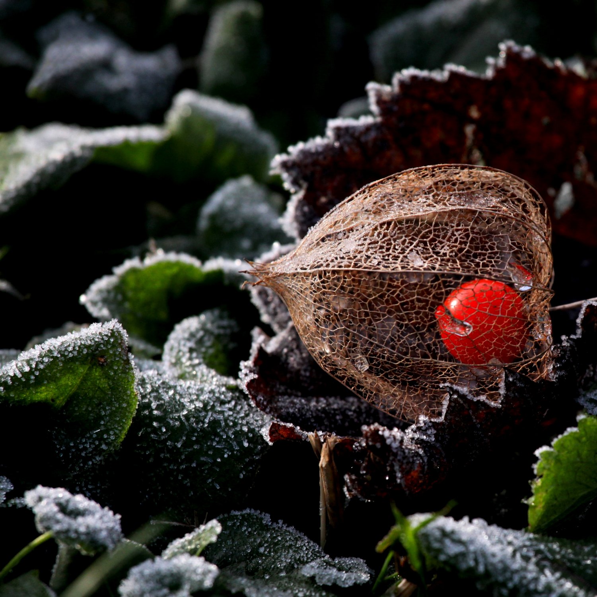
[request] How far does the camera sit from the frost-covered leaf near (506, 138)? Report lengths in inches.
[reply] 7.0 inches
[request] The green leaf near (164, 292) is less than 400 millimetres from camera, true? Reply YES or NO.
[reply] YES
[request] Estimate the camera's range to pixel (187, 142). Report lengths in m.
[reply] 0.223 metres
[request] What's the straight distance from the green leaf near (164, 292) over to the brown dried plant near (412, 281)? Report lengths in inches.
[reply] 2.1 inches
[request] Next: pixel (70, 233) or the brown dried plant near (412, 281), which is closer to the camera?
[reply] the brown dried plant near (412, 281)
